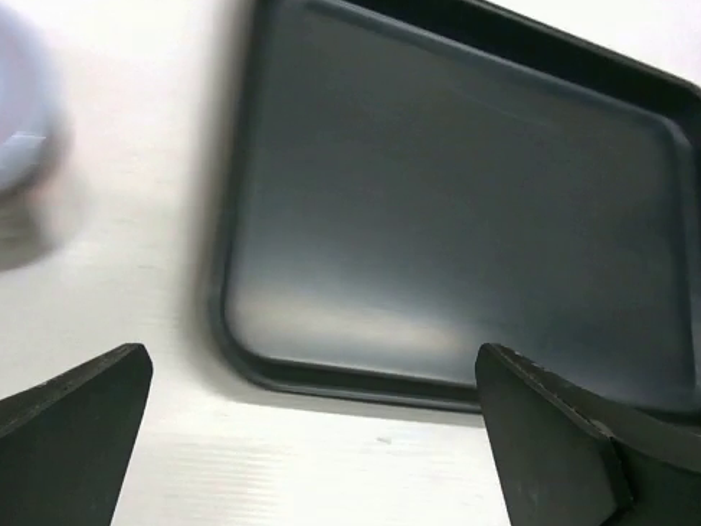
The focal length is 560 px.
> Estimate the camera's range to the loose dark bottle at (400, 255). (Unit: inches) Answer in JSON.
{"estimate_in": null}
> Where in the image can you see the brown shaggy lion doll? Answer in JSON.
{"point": null}
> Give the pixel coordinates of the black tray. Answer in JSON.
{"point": [455, 201]}
